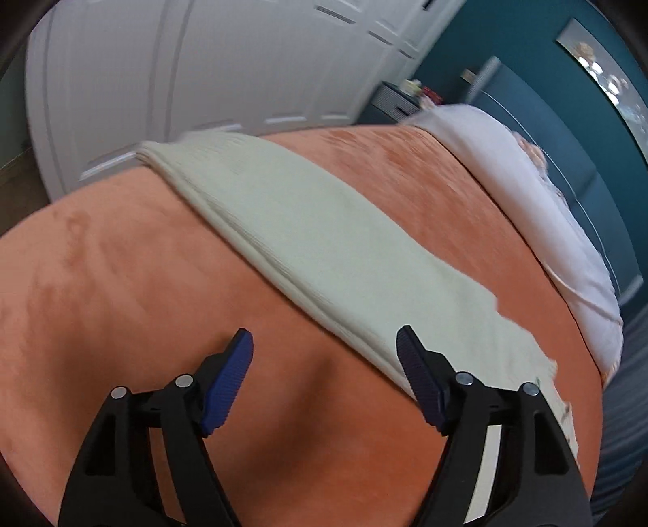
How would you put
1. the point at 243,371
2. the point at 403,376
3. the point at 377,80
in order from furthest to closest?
the point at 377,80, the point at 403,376, the point at 243,371

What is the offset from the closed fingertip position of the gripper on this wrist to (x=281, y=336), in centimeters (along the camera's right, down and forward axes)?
(-2.4, 0.7, 0.8)

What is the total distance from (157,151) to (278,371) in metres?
0.203

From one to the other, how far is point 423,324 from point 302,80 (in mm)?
1078

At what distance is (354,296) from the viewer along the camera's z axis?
0.161 meters

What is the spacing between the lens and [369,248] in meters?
0.192

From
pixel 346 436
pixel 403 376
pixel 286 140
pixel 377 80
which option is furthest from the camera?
pixel 377 80

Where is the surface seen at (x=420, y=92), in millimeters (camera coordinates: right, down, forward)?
(613, -1080, 1212)

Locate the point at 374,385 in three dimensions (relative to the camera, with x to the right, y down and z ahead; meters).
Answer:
(0.033, 0.079, 0.146)

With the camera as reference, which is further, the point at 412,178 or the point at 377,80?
the point at 377,80

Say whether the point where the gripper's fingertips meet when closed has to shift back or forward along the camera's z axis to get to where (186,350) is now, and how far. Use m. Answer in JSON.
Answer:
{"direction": "back", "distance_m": 0.021}

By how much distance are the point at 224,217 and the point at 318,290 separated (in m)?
0.079

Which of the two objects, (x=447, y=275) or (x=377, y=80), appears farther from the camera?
(x=377, y=80)

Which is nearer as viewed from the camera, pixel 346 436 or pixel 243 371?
pixel 243 371

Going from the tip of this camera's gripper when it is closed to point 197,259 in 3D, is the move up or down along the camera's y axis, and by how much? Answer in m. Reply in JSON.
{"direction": "up", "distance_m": 0.038}

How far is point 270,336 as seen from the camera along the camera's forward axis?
0.136 m

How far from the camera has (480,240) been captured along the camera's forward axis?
1.171 feet

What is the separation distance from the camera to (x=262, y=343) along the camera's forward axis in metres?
0.131

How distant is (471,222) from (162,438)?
18.76 inches

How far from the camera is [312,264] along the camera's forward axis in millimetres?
161

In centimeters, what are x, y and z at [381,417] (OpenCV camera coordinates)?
(3.7, 9.8, 13.5)

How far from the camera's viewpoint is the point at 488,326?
0.206 metres

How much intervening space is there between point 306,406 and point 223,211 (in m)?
0.132

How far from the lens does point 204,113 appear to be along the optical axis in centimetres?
66.0

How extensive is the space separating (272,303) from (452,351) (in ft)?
0.475

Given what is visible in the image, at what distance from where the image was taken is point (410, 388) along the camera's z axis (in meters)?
0.149

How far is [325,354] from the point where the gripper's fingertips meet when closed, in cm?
2.4
